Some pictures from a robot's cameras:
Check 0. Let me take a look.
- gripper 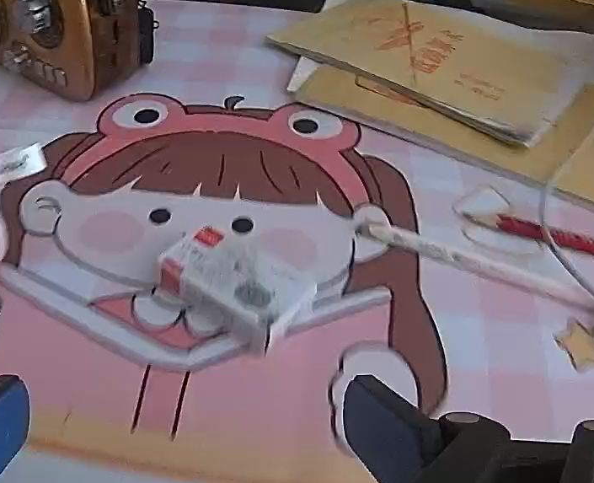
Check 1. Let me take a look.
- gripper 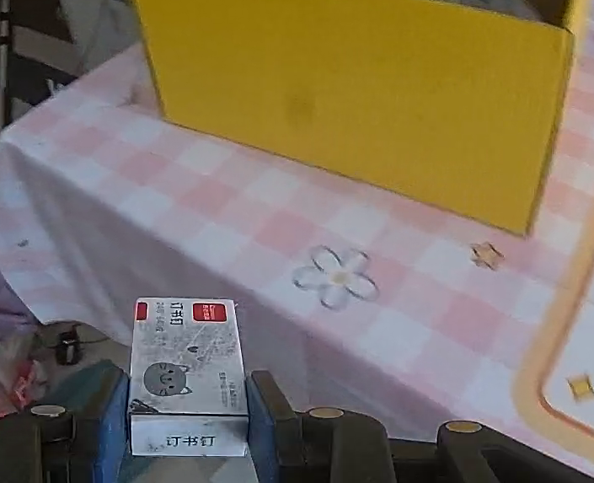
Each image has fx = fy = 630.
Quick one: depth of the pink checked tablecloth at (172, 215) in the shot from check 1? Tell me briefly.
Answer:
Approximately 13.4 inches.
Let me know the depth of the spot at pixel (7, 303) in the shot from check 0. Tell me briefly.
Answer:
Roughly 9.1 inches.
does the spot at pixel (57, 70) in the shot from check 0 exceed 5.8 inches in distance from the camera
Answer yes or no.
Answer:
Yes
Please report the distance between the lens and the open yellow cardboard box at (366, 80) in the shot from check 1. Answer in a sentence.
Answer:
The depth is 11.7 inches.
